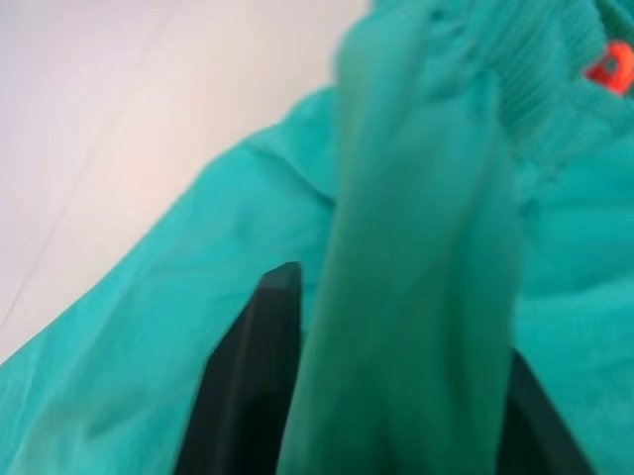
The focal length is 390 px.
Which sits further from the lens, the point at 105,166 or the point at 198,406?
The point at 105,166

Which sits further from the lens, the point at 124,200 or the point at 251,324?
The point at 124,200

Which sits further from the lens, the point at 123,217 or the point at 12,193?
The point at 12,193

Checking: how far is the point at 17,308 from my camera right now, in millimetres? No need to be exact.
211 millimeters

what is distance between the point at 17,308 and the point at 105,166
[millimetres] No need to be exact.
100 millimeters

